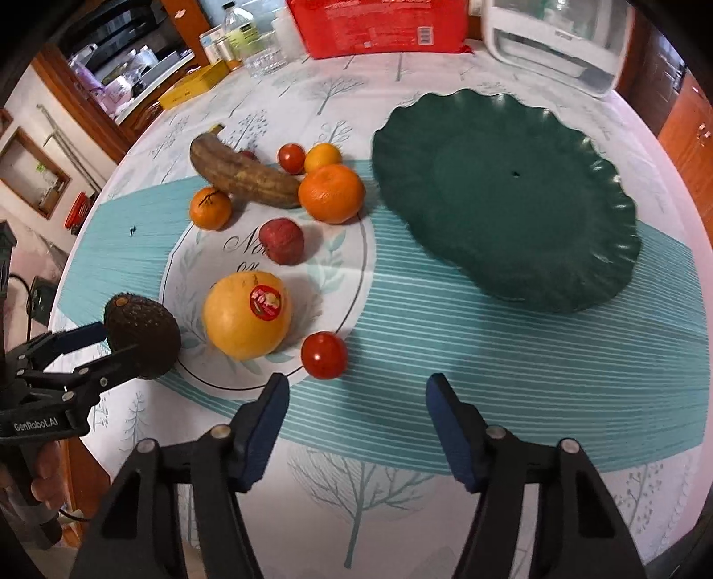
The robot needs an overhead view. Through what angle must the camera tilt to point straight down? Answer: 24 deg
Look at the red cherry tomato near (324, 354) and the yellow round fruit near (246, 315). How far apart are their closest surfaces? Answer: 12 mm
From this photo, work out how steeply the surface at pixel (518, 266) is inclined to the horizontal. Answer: 23 deg
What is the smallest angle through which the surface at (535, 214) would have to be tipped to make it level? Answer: 1 deg
